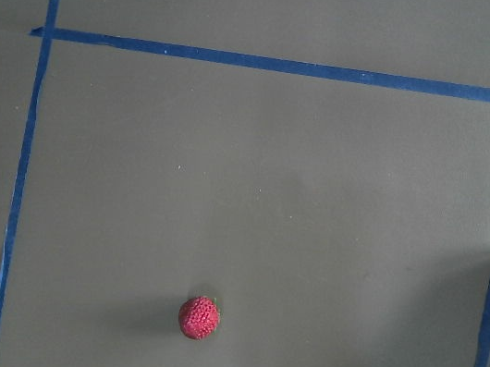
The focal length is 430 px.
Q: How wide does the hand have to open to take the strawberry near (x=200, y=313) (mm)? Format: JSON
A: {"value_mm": 30}
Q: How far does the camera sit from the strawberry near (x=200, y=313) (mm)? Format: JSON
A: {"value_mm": 322}
